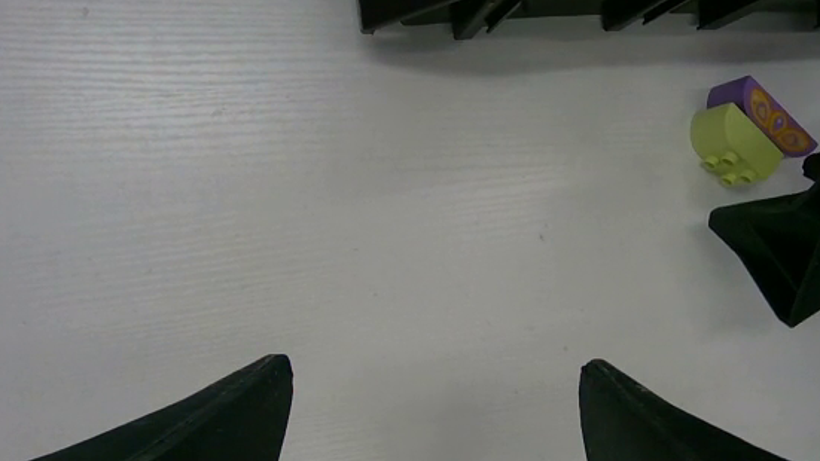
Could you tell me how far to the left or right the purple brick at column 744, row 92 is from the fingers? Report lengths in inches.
6.6 in right

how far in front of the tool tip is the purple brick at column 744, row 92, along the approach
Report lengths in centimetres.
21.5 cm

